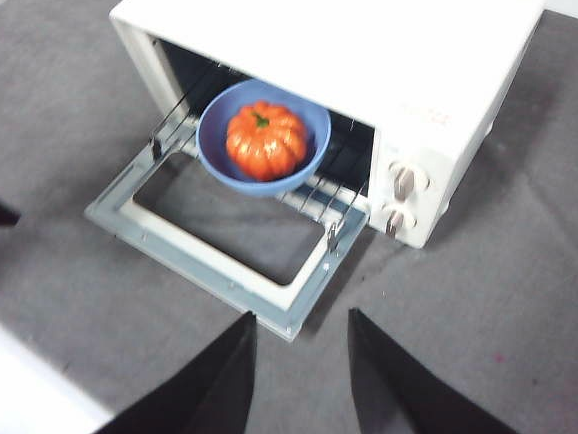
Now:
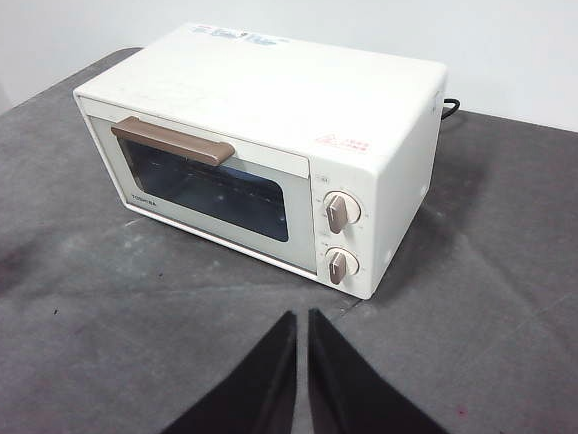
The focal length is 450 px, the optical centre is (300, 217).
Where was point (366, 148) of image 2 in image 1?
[446, 121]
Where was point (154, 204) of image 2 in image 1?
hidden
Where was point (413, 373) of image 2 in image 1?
[457, 319]
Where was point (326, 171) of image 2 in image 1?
[399, 145]
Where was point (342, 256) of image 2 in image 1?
[400, 215]
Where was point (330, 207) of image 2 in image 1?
[399, 181]
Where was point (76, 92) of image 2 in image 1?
[116, 11]
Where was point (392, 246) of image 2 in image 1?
[450, 196]
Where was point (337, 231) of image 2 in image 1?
[402, 200]
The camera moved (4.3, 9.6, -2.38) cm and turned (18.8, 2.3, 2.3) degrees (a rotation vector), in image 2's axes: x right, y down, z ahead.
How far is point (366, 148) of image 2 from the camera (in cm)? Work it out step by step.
Same point in image 1: (446, 121)
Lens distortion: small
Without the rotation = (446, 121) rotated by (-18.8, -2.3, -2.3) degrees = (423, 265)
Disparity in y = 265 − 148 = 117 px
Pixels from centre = 265 − 217 = 48 px
Depth = (focal length × move down − pixels from centre × move ahead) ÷ disparity = (450 × 9.6 − 48 × (-2.38)) ÷ 117 = (4320 − (-114.24)) ÷ 117 = 4434.24 ÷ 117 = 37.9 cm
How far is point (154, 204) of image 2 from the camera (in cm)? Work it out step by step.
Same point in image 1: hidden, so can't triangulate
Depth ≈ 58.2 cm
